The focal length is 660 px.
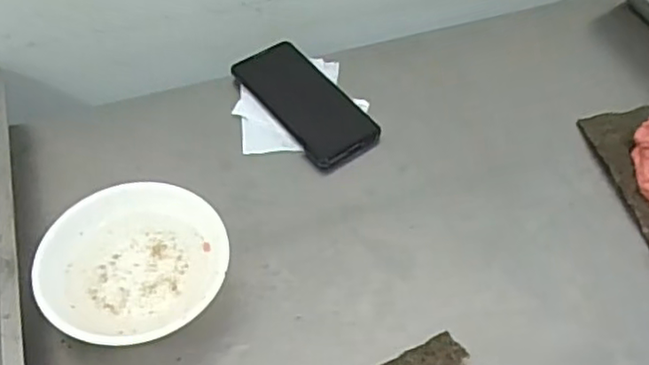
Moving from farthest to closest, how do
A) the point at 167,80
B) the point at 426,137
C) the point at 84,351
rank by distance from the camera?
1. the point at 167,80
2. the point at 426,137
3. the point at 84,351

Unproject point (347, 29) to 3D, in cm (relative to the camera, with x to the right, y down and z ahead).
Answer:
(2.9, -18.8, 80.6)

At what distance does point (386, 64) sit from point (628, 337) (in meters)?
0.36

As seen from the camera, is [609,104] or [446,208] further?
[609,104]

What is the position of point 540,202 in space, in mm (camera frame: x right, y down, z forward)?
(198, 18, 603)

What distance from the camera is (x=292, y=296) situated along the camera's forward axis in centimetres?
54.3

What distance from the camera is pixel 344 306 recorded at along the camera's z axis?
53.8 centimetres

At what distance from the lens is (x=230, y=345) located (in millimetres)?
516

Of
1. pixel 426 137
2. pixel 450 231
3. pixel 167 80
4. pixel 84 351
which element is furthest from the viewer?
pixel 167 80

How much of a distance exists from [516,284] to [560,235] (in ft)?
0.24

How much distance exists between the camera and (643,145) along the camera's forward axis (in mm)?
625

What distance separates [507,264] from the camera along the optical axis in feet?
1.84

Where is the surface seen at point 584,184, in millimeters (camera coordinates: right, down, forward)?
(246, 2, 621)

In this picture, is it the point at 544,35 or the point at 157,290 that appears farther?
the point at 544,35

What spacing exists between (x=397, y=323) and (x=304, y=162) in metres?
0.19

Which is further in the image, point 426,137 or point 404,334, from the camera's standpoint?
point 426,137

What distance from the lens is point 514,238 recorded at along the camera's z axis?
1.893ft

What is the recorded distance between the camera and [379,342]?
52.0 centimetres

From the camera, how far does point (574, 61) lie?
733 mm

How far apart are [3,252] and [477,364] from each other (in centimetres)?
37.7

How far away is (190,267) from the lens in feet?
1.78

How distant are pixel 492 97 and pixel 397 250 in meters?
0.21

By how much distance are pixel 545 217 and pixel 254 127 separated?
0.956 ft
